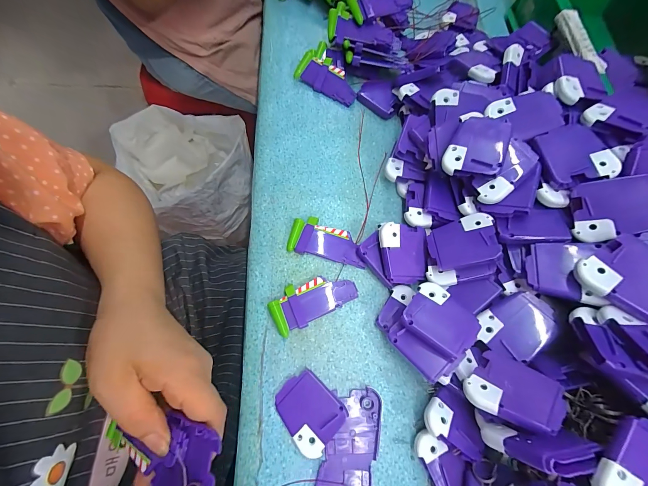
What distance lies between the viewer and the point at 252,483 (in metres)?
0.251

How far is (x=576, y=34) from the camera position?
1.092 feet

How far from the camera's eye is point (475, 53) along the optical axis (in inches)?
15.08

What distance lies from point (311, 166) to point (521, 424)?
0.315 meters

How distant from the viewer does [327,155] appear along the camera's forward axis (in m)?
0.363

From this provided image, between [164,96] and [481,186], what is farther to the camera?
[164,96]

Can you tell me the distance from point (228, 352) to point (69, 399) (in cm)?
17.6

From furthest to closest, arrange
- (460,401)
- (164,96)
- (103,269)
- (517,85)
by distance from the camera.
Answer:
(164,96) → (517,85) → (460,401) → (103,269)

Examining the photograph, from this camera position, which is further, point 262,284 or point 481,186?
point 262,284

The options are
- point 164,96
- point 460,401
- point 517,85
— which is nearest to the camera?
point 460,401

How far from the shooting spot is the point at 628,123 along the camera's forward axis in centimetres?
25.9

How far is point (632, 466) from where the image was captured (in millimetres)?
174

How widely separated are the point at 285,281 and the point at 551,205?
0.884 ft

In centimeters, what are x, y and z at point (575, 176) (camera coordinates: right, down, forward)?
(22.4, -5.9, 25.6)

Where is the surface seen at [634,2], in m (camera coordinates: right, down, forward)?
(0.483, -0.374, 0.447)

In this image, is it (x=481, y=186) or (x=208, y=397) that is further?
(x=481, y=186)

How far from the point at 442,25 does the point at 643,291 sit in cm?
41.5

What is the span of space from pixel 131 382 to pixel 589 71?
0.497 meters

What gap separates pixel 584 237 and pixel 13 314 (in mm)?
439

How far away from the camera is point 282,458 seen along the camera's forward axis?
0.849ft

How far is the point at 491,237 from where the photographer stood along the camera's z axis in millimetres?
270

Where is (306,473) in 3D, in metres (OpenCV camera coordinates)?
(-0.016, 0.205, 0.255)

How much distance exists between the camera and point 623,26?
0.480m
